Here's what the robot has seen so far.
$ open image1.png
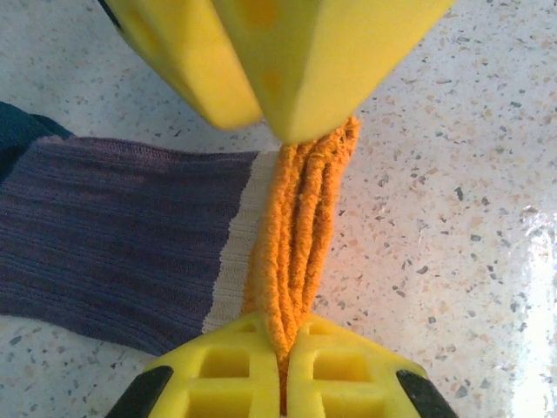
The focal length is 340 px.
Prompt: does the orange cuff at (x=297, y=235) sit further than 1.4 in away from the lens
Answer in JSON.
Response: {"answer": true}

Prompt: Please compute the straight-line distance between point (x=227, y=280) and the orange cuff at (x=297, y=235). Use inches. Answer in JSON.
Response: {"answer_in": 1.9}

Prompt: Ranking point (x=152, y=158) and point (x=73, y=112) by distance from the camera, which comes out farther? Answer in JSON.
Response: {"answer": "point (x=73, y=112)"}

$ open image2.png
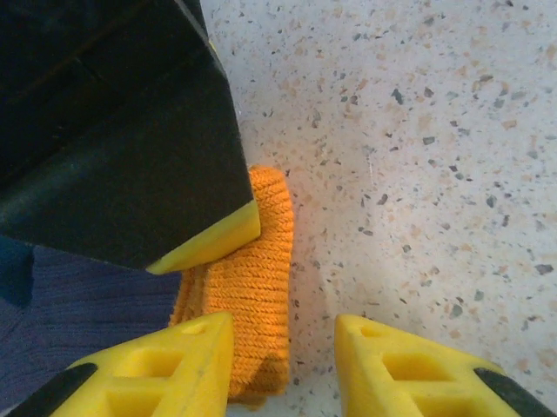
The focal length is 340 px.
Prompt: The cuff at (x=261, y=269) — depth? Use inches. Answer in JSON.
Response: {"answer_in": 4.3}

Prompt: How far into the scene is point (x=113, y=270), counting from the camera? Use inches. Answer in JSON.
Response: {"answer_in": 6.0}

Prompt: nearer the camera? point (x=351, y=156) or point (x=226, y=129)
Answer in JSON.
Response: {"answer": "point (x=226, y=129)"}

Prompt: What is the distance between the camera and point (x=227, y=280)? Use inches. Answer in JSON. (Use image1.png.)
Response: {"answer_in": 4.7}

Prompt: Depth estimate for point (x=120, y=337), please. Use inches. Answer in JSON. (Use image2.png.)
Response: {"answer_in": 5.7}

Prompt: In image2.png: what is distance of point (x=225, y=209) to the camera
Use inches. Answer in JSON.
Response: {"answer_in": 3.3}

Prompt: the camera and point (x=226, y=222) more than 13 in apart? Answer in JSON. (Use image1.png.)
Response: {"answer": false}

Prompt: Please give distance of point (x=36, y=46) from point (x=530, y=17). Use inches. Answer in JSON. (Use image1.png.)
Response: {"answer_in": 10.7}

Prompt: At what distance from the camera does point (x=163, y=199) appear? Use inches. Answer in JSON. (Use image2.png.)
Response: {"answer_in": 2.8}

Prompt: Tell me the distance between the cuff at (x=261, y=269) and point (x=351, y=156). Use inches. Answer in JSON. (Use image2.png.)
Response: {"answer_in": 1.9}

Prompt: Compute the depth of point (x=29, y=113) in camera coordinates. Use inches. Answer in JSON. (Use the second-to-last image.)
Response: {"answer_in": 7.3}

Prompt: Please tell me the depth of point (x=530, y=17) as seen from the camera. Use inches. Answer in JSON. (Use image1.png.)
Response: {"answer_in": 6.1}

